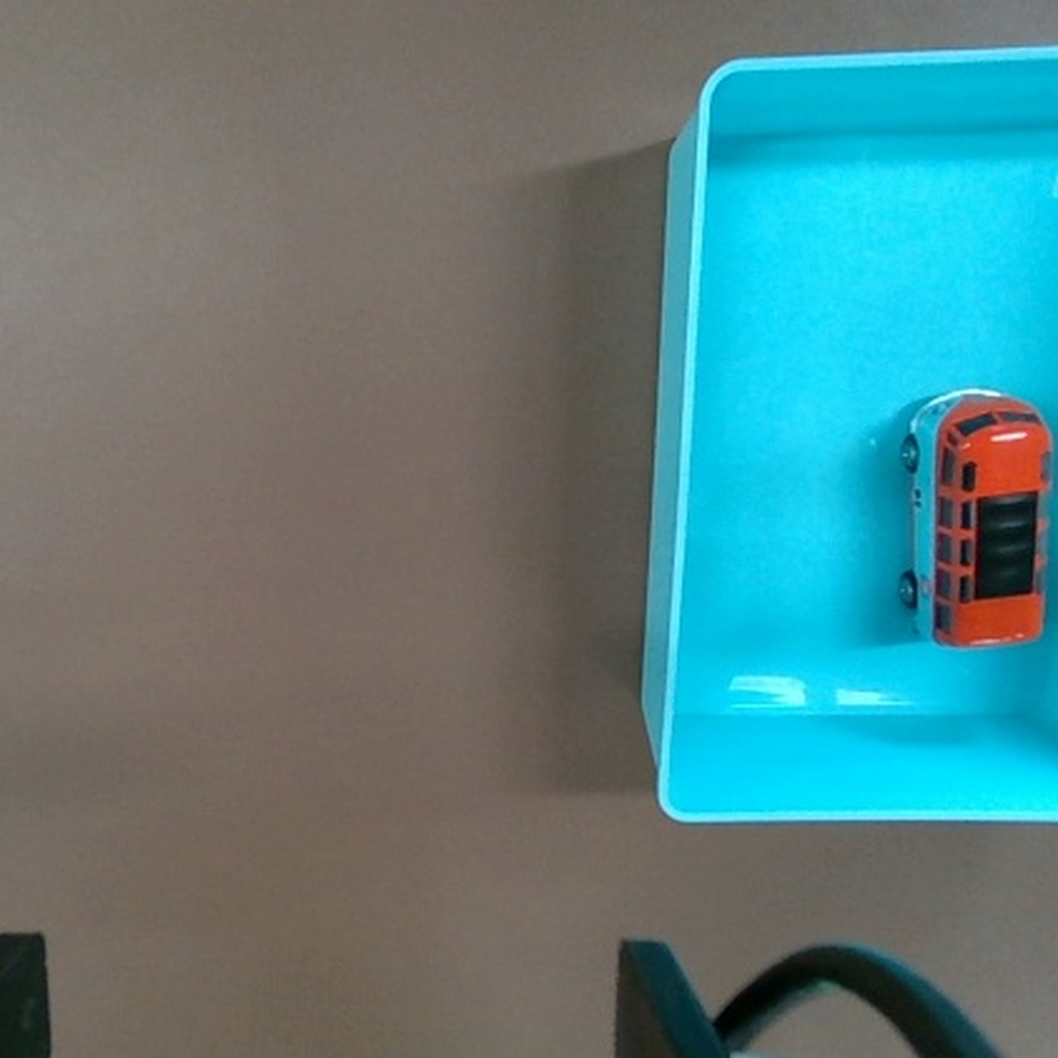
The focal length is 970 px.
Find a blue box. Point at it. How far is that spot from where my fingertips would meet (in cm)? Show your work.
Where the fingertips would meet: pixel (340, 958), depth ≈ 16.4 cm
Blue box: pixel (680, 505), depth ≈ 40.7 cm
Ahead = object depth − fingertip depth = 40.7 − 16.4 = 24.3 cm
Right of the fingertips ≈ 12.6 cm
Down from the fingertips ≈ -10.2 cm
Distance = √(ahead² + right² + down²) = √(24.3² + 12.6² + (-10.2)²) = 29.2 cm
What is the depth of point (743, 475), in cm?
50.1
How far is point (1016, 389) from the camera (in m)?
0.479
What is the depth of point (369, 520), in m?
0.519
